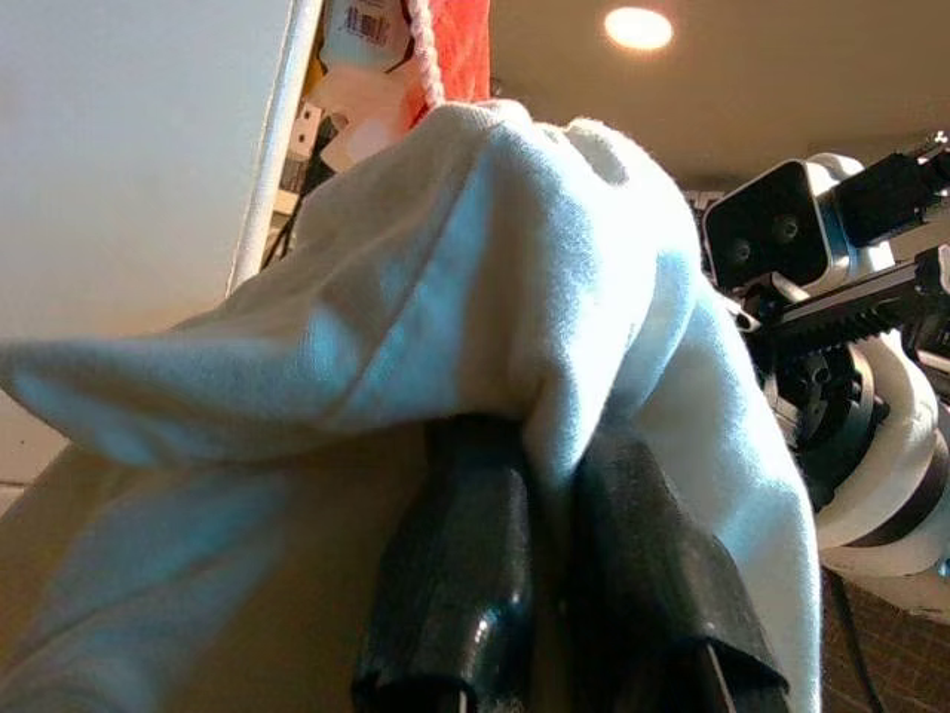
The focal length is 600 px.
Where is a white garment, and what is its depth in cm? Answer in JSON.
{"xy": [502, 266], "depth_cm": 7.7}
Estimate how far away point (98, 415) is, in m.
0.084
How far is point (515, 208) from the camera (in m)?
0.076
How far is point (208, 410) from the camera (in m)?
0.080
